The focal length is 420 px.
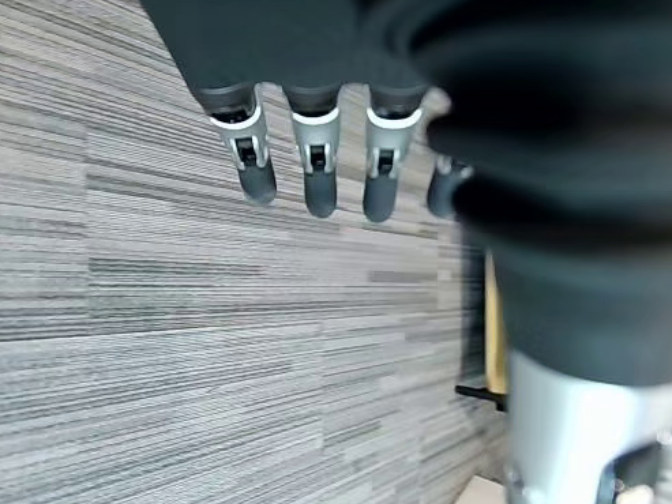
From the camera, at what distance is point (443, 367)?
1183 mm

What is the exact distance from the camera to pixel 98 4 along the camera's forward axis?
62.3 centimetres

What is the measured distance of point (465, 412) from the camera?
1.266 meters

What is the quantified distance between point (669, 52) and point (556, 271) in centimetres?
3.2

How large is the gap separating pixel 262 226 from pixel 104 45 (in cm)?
33.5

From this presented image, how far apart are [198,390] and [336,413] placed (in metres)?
0.316

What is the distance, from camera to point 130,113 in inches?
25.39

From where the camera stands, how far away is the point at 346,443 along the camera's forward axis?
914mm

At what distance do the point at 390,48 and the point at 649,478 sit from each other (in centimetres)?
14.8

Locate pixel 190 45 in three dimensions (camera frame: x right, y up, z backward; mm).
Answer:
(-25, 36, -80)

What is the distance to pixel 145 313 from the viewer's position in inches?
25.84

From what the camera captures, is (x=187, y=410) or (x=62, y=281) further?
(x=187, y=410)

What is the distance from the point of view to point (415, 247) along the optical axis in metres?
1.098

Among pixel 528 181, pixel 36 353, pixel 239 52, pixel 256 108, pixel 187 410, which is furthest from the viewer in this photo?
pixel 187 410

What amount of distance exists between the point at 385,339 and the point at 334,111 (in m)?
0.921

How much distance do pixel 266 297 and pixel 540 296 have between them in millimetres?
748

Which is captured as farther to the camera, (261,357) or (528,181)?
(261,357)

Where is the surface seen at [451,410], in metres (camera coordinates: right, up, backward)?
(0.345, -0.475, -1.208)

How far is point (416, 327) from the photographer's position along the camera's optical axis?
1.096 m

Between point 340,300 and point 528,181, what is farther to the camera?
point 340,300

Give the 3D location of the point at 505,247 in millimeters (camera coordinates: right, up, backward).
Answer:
(29, 1, -70)

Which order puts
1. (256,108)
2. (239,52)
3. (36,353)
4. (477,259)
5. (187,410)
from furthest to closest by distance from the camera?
(477,259)
(187,410)
(36,353)
(256,108)
(239,52)

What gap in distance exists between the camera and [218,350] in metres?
0.734
